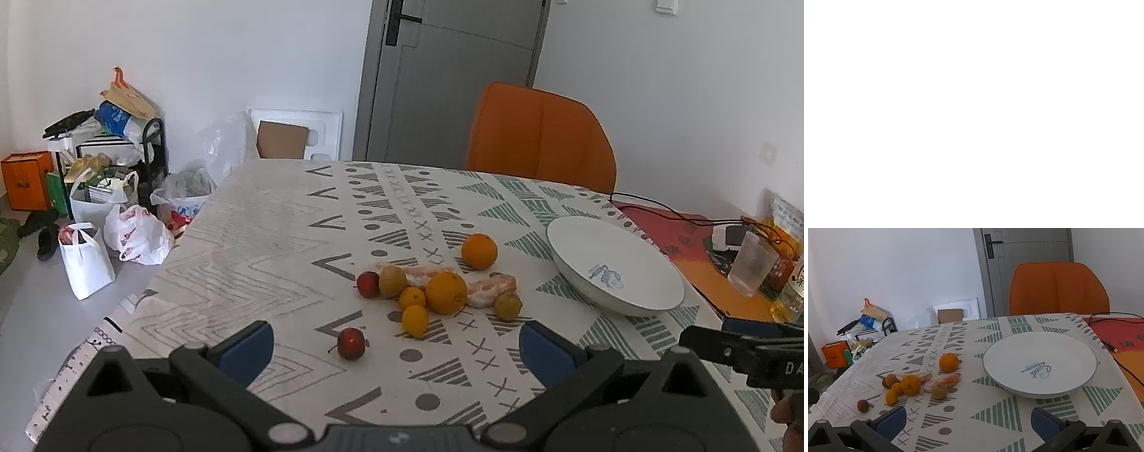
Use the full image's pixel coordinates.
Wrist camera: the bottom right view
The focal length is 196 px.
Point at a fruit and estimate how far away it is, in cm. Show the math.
Location: (911, 384)
Endpoints: (908, 375), (913, 395)
Span in the image = √((913 - 908)² + (395 - 375)²) = 21 px
Real span ≈ 3.9 cm
Distance = focal length × real span / span in the image = 196 × 3.9 / 21 = 36.4 cm
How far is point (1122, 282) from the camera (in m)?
0.814
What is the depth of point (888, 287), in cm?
183.6
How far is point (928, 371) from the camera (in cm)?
42.4
